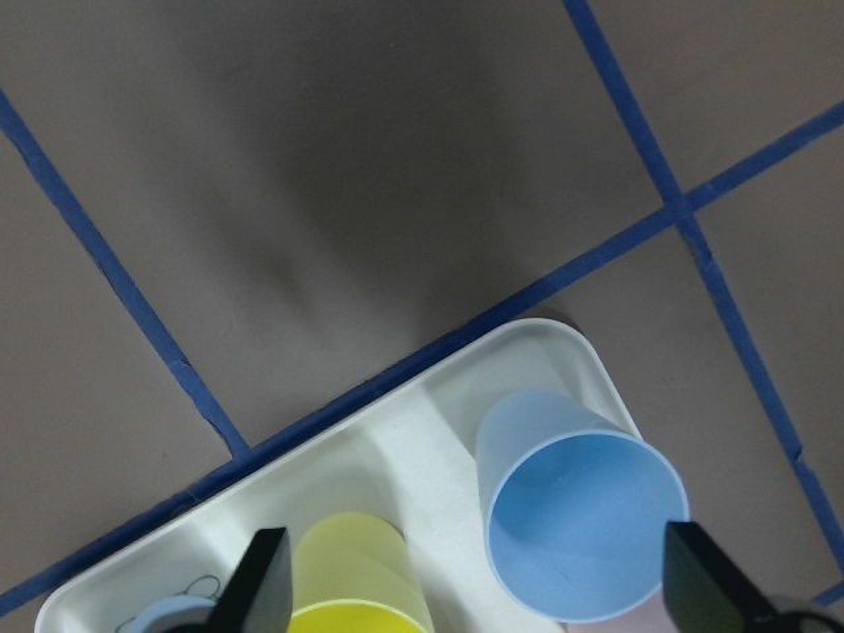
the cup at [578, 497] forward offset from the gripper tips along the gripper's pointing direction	12.0 cm
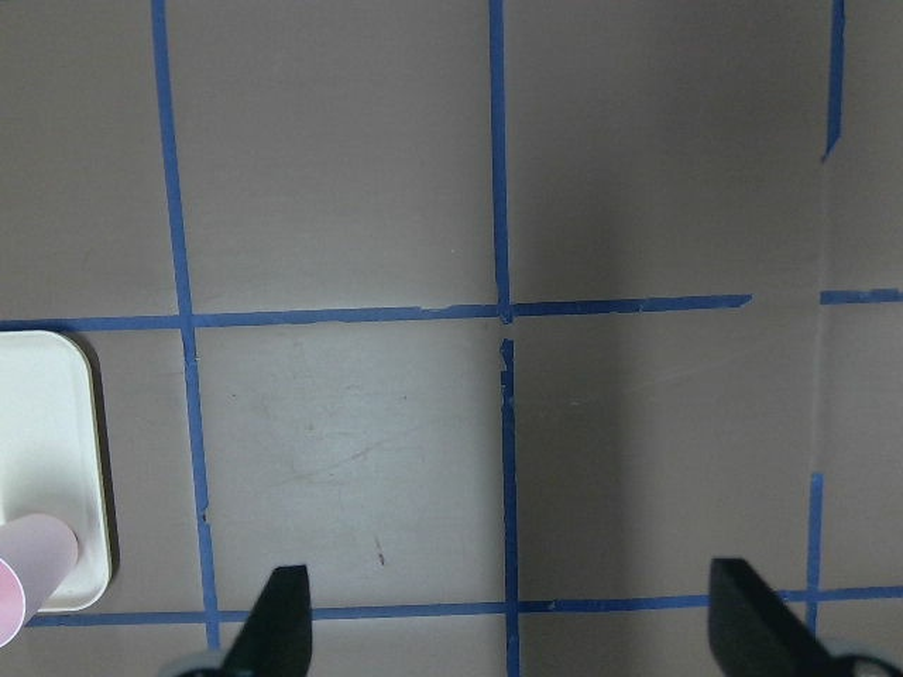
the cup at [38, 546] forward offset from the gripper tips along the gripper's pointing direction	29.2 cm
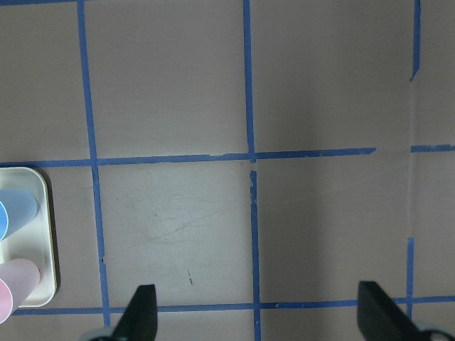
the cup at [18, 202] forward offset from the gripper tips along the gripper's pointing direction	29.4 cm
